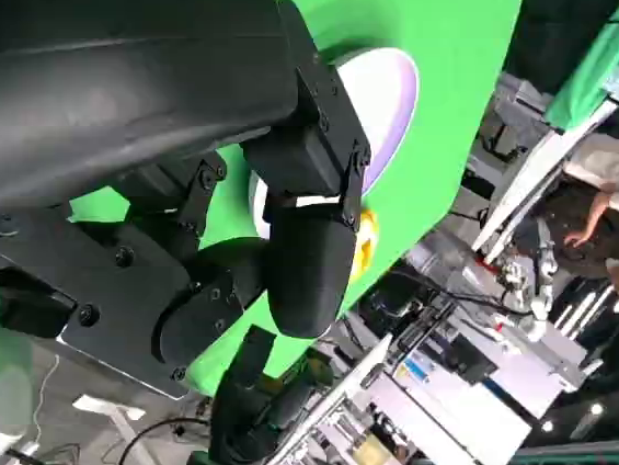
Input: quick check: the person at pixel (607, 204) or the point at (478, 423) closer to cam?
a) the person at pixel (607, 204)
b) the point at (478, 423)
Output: a
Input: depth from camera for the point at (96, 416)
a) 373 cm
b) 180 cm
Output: b
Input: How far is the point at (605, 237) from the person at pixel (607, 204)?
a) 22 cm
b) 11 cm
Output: a
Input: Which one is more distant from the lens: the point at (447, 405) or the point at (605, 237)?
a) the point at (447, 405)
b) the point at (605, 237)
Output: a
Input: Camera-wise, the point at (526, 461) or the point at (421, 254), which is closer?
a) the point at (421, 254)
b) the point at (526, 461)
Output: a
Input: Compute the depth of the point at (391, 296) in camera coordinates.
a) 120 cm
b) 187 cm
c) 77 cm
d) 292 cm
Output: d
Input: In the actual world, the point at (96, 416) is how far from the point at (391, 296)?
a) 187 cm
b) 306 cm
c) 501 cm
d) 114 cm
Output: a
